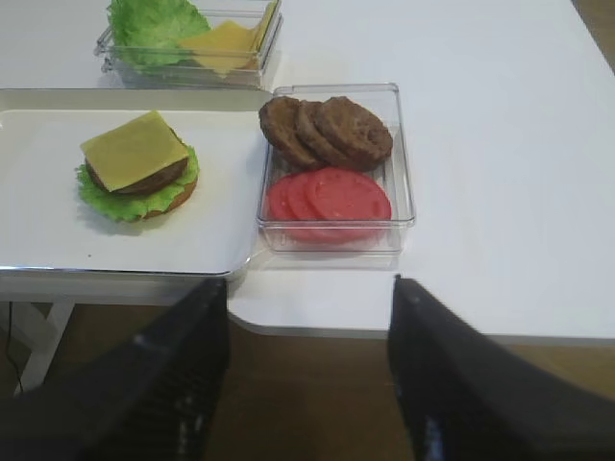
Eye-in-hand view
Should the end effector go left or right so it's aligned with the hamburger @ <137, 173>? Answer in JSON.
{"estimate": "left"}
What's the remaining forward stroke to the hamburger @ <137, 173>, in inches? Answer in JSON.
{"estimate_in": 12.4}
